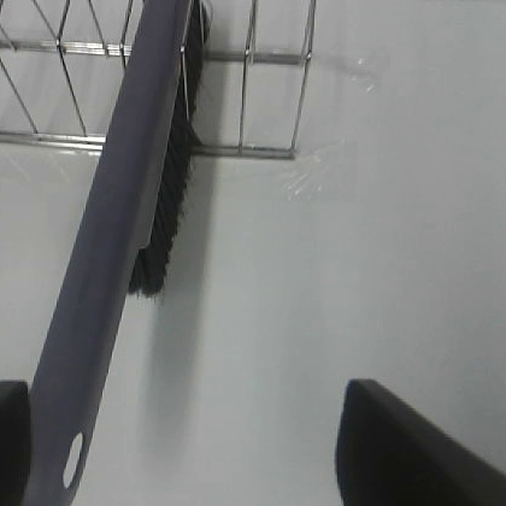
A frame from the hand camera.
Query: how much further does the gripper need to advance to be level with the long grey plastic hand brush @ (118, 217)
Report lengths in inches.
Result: ~7.0 in
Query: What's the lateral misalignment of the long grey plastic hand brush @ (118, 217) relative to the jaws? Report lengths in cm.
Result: left: 2.8 cm
